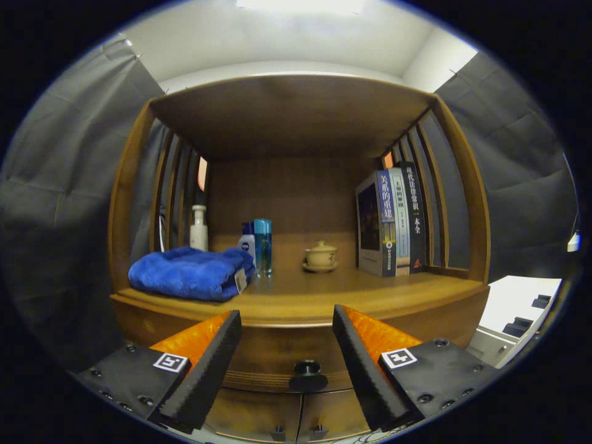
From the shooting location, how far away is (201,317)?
0.17 meters

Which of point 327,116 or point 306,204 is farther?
point 306,204

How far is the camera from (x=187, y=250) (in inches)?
13.08

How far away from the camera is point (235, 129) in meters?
0.40

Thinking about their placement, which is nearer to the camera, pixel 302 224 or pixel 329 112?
pixel 329 112

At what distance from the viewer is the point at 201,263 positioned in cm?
26.2

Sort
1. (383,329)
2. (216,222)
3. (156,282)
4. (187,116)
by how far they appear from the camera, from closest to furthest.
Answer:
(383,329), (156,282), (187,116), (216,222)

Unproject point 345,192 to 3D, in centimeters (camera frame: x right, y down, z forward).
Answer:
(14.5, -10.1, 57.2)

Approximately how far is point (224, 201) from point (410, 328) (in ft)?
1.84

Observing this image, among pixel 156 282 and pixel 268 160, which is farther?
pixel 268 160

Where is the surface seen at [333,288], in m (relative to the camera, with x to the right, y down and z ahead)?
(0.060, 0.120, 0.301)

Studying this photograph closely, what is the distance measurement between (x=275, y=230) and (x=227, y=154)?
0.29m

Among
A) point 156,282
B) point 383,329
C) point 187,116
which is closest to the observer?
point 383,329

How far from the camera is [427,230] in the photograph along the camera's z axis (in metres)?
0.36

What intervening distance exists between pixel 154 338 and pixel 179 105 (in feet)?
1.45

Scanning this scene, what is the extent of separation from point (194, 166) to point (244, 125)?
0.18 meters

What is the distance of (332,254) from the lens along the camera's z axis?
45.5 cm

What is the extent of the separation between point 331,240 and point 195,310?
42.6cm

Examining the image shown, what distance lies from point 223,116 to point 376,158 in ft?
1.53

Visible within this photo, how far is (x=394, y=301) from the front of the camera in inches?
8.15

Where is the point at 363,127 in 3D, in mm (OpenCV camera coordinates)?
(159, -252, 405)

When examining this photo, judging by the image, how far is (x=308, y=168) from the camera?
58.2cm

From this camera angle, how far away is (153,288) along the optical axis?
0.653 ft
